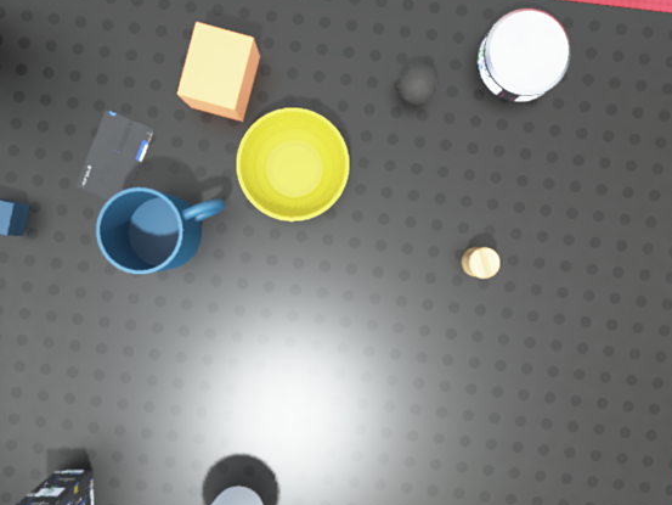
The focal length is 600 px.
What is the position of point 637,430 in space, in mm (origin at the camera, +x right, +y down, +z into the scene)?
(319, 188, 635)

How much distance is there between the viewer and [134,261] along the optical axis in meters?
0.593

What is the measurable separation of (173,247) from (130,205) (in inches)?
2.42

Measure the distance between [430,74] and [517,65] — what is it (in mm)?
86

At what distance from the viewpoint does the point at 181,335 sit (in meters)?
0.626

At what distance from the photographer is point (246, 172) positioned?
59.9 centimetres

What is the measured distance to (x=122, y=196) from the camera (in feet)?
1.792

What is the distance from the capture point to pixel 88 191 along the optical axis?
24.49 inches

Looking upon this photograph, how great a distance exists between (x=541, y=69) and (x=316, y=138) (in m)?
0.232

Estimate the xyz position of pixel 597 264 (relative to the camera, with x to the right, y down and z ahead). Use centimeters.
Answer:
(27.5, 1.3, 63.2)

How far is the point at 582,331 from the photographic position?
0.633m

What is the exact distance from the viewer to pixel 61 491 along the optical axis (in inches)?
22.58

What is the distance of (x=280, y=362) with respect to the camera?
0.628 metres

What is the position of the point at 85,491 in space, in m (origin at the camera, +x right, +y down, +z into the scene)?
(-0.256, 0.244, 0.608)

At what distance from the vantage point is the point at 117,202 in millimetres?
554

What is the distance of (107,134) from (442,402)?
0.449 m

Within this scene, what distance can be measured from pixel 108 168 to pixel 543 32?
0.460m

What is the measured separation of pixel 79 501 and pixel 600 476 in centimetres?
53.9
